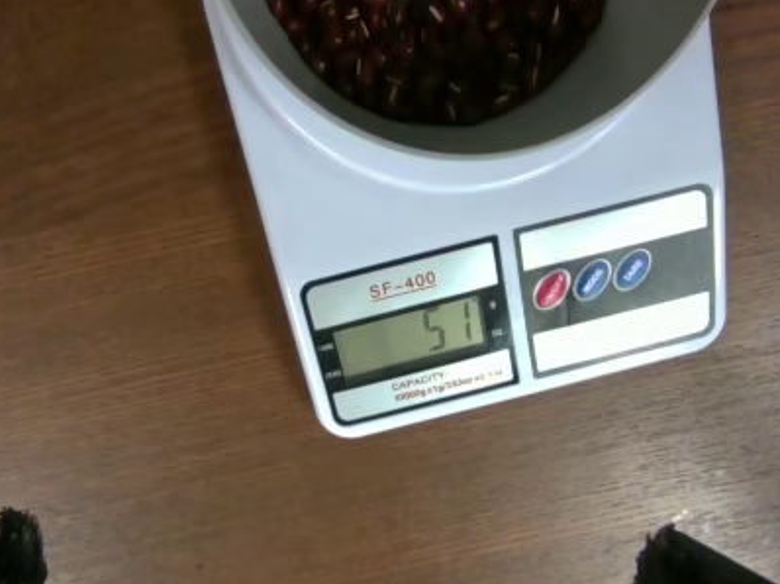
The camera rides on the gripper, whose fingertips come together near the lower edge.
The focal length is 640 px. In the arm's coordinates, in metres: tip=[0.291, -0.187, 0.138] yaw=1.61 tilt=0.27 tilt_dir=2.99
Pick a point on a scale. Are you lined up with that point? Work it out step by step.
Scale: pixel (500, 255)
Where the gripper would land: (330, 359)
Offset right in the picture ≈ 0.057 m
Offset up in the picture ≈ 0.037 m
Picture right, in the arm's axes = (cos(yaw), sin(yaw)) = (cos(1.61), sin(1.61)) = (-0.039, 0.999)
Picture up, in the arm's axes = (-sin(yaw), cos(yaw)) = (-0.999, -0.039)
Move = offset right × picture right + offset up × picture up = 0.057 × (-0.039, 0.999) + 0.037 × (-0.999, -0.039) = (-0.039, 0.056) m
Goal = tip + move = (0.291, -0.187) + (-0.039, 0.056) = (0.252, -0.131) m
Distance to move = √((-0.039)² + 0.056²) = 0.068 m
Lined up (within 0.02 m)? 0.068 ≥ 0.02, so no
